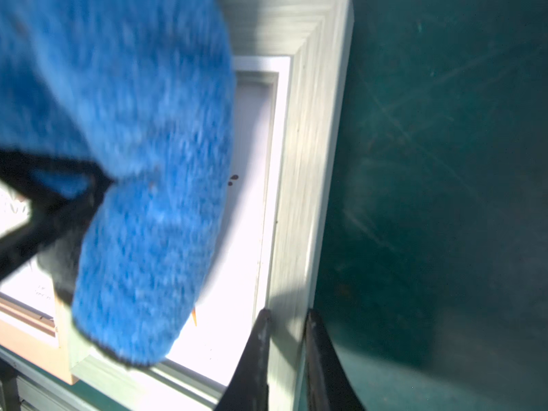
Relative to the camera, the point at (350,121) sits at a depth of 3.4 inches.
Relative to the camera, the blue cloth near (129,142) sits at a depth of 2.5 inches.
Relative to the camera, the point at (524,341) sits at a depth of 3.1 inches.
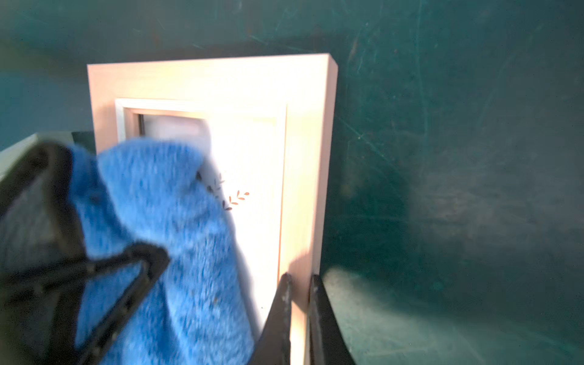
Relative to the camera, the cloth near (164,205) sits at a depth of 3.9 inches.
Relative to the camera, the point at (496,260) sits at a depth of 3.2 inches.
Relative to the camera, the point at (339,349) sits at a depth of 2.3 inches.
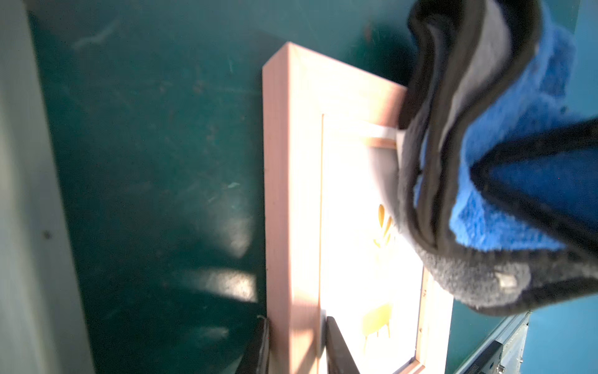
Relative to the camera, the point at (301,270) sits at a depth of 2.9 inches.
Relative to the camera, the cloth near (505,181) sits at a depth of 3.8 inches.
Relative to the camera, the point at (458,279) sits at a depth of 4.0 inches.
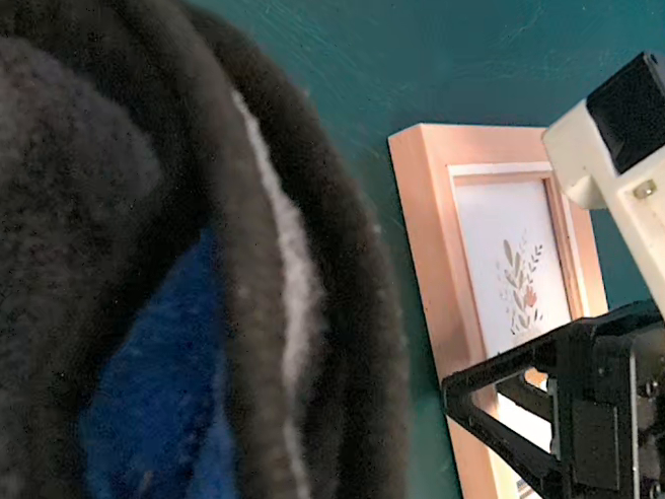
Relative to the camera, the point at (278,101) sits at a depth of 3.0 inches.
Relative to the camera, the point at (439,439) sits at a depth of 11.8 inches.
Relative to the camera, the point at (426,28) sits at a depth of 13.1 inches.
